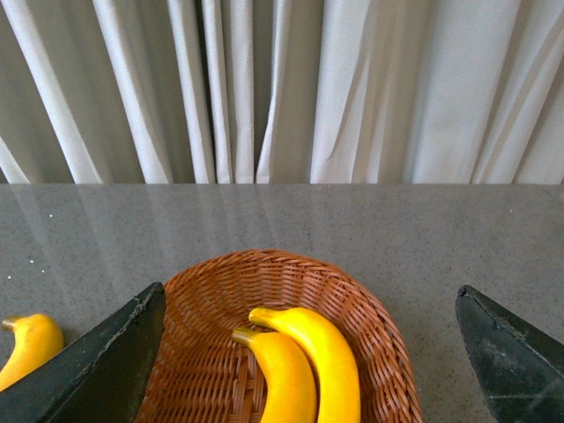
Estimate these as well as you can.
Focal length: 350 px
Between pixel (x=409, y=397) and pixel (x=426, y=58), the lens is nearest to pixel (x=409, y=397).
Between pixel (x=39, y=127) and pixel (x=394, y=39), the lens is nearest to pixel (x=394, y=39).
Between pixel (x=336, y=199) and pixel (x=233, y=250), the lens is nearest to pixel (x=233, y=250).
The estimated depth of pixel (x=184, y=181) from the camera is 0.708 m.
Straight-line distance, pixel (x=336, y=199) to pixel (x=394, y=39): 0.260 m.
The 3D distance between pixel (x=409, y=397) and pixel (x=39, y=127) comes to 0.734 m.
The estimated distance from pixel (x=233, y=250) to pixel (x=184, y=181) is 0.275 m.
